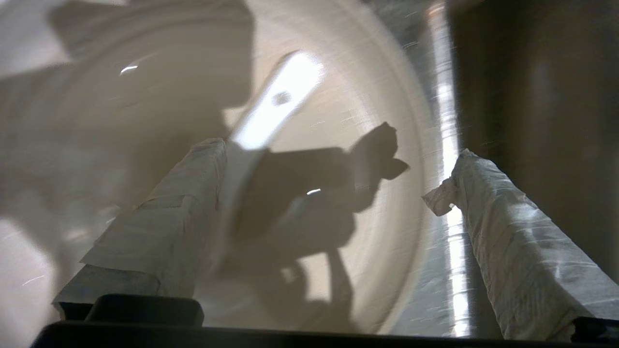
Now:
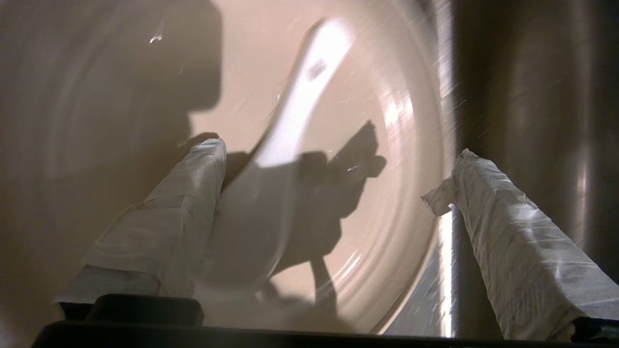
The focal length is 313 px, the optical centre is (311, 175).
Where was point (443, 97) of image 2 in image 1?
[445, 121]
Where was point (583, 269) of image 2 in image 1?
on the gripper
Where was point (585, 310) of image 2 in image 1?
on the gripper
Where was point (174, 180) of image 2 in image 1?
on the gripper
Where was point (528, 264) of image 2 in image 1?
on the gripper
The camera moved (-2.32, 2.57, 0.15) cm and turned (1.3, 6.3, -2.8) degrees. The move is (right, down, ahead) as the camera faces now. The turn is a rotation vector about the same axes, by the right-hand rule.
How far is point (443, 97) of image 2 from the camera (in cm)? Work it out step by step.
Same point in image 1: (445, 121)
Lens distortion: small
Without the rotation = (445, 121) rotated by (-1.3, -6.3, 2.8) degrees = (408, 136)
Disparity in y = 136 - 97 = 39 px
Pixels from centre = 136 - 175 = -39 px
Depth = (focal length × move down - pixels from centre × move ahead) / disparity = (313 × 2.57 - (-39) × 0.15) / 39 = (804.41 - (-5.85)) / 39 = 810.26 / 39 = 20.8 cm
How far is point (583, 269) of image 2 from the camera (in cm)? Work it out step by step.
Same point in image 1: it moves with the camera, so can't triangulate
Depth ≈ 7.6 cm
